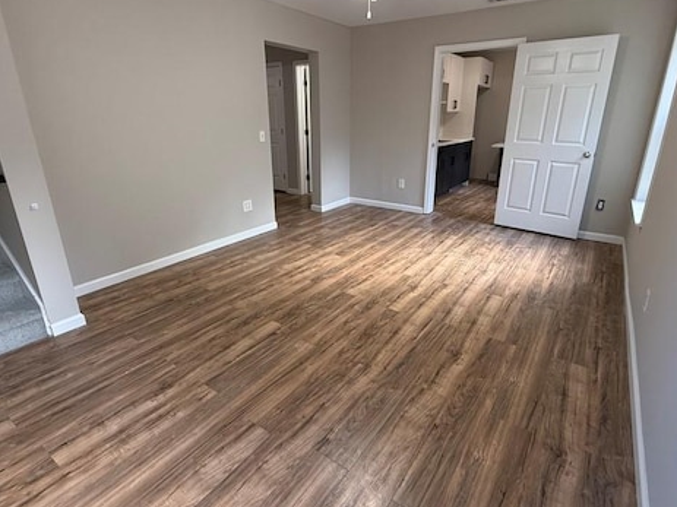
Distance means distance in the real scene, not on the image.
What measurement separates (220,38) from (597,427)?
3.94 m

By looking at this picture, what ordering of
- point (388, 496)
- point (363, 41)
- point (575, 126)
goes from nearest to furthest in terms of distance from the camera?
point (388, 496)
point (575, 126)
point (363, 41)

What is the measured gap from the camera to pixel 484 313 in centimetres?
261

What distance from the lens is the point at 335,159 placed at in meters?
5.14

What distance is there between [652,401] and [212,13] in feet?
13.2

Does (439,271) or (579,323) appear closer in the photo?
(579,323)

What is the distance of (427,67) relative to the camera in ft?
14.4

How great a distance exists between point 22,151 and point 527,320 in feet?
10.7

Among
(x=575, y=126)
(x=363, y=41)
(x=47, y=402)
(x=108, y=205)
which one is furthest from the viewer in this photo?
(x=363, y=41)

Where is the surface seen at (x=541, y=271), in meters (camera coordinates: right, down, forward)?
(1.82, 0.15, 3.24)

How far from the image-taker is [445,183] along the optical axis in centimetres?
579

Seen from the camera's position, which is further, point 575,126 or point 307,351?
point 575,126

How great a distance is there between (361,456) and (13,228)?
2401mm

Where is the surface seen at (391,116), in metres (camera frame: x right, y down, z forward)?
(0.72, -1.87, 4.87)

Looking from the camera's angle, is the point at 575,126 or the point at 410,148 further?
the point at 410,148

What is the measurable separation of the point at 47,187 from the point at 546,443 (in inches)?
122

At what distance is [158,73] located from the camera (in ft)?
9.81

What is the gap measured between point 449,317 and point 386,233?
74.9 inches

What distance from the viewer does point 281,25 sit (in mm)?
3830

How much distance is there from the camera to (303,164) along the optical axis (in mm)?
5831

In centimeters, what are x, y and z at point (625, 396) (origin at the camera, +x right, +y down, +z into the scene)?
(144, 71, 184)

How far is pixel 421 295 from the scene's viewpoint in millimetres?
2863

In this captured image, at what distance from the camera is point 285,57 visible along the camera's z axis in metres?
5.25
